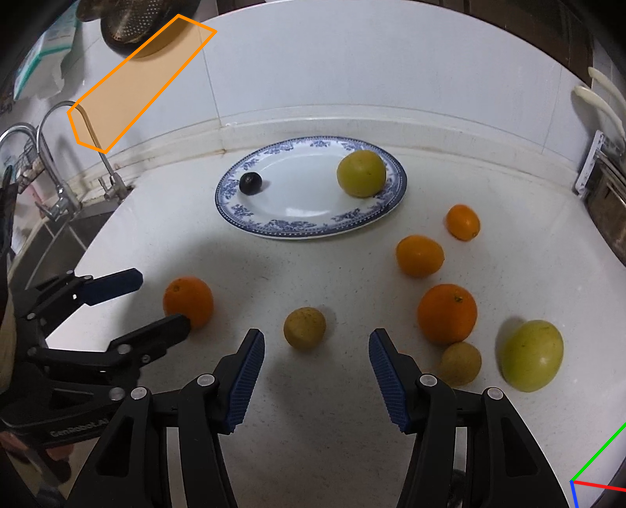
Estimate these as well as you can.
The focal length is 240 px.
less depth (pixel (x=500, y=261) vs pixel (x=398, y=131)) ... pixel (x=500, y=261)
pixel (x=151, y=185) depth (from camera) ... 333 mm
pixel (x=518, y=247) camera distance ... 188 mm
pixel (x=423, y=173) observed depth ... 273 mm
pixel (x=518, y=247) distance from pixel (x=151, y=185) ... 538 mm
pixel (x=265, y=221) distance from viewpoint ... 215 mm
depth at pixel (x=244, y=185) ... 247 mm
